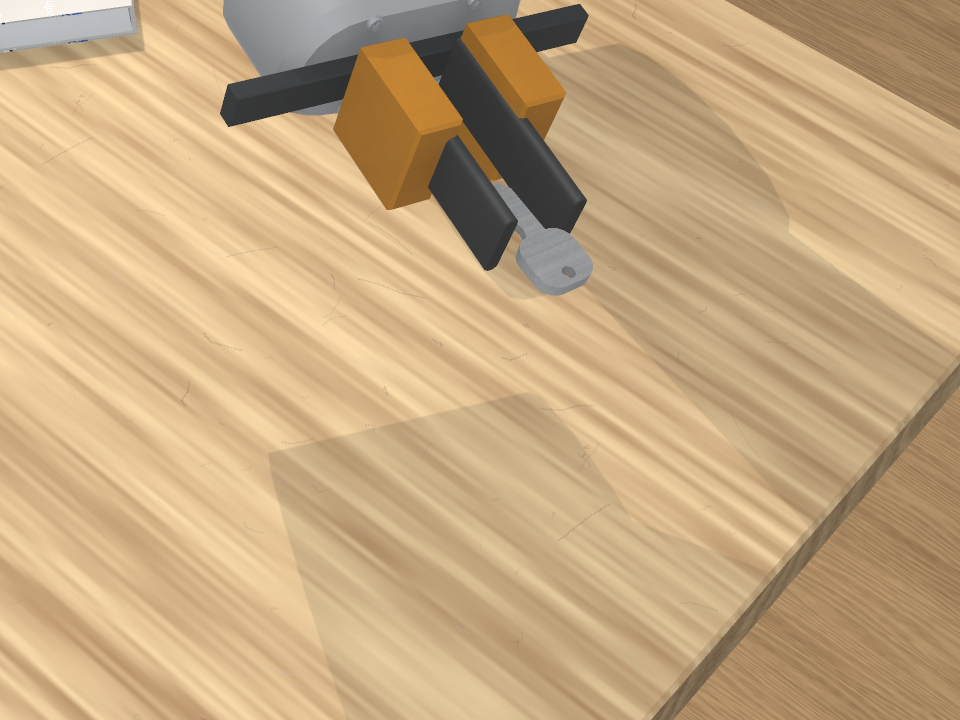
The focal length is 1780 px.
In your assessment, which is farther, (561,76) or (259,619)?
(561,76)

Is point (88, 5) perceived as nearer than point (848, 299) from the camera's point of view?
No

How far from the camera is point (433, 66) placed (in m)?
0.514

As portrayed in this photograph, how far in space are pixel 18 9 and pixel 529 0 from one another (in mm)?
218

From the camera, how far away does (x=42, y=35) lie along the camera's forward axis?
75.6cm

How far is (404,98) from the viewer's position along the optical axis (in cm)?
47.8

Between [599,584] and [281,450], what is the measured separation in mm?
124

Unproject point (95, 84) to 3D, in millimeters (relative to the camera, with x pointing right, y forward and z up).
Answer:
(-161, 746, 115)

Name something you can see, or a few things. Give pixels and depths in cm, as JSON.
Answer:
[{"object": "key", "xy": [546, 251], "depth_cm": 48.1}]

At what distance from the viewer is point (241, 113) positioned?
1.579ft

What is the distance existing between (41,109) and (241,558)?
0.772 feet

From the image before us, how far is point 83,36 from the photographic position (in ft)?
2.496

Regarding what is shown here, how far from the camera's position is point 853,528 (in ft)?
5.274

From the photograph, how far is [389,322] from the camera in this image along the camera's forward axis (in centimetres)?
67.2

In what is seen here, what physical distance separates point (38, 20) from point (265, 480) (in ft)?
0.807

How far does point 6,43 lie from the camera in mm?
755

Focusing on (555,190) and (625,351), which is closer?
(555,190)

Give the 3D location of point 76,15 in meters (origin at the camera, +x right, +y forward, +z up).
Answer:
(-0.170, 0.751, 0.145)
